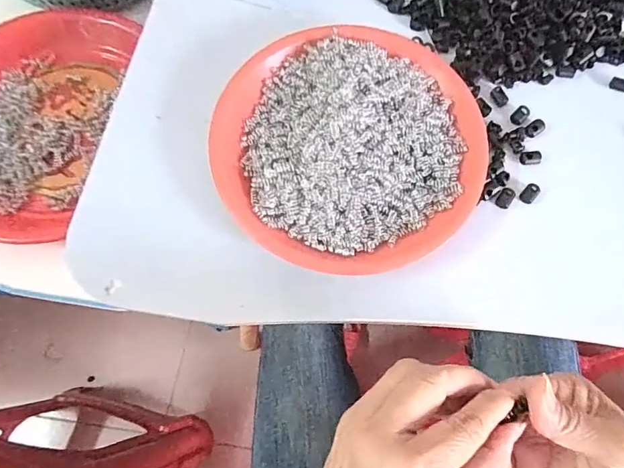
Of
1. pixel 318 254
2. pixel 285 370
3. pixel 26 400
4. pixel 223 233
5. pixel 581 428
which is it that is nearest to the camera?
pixel 581 428

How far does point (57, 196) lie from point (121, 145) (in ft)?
0.37

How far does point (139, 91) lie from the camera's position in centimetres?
36.3

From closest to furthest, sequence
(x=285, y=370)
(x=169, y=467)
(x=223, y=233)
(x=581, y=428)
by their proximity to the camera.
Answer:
(x=581, y=428) < (x=223, y=233) < (x=285, y=370) < (x=169, y=467)

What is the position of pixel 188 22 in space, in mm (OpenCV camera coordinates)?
(-98, -173, 384)

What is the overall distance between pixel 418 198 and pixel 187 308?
0.594 feet

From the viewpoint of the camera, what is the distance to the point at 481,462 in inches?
8.17

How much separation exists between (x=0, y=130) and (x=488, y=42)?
0.43m

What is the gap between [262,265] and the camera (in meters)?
0.33

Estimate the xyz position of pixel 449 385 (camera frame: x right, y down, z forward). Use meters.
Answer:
(0.069, 0.076, 0.213)

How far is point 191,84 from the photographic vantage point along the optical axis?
374mm

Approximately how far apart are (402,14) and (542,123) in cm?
15.3

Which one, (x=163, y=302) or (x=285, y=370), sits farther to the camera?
(x=285, y=370)

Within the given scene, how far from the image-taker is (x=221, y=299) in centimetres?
32.4

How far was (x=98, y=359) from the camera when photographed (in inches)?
40.19

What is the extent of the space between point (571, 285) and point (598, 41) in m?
0.21

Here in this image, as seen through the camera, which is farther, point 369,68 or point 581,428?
point 369,68

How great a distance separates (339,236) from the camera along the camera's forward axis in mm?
304

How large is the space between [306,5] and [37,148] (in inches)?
10.64

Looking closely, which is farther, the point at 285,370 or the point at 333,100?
the point at 285,370

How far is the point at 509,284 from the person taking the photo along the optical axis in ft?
1.02

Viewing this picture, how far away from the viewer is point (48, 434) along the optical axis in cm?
95.5

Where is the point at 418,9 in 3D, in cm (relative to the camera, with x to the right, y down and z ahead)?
(9.2, -18.9, 37.3)
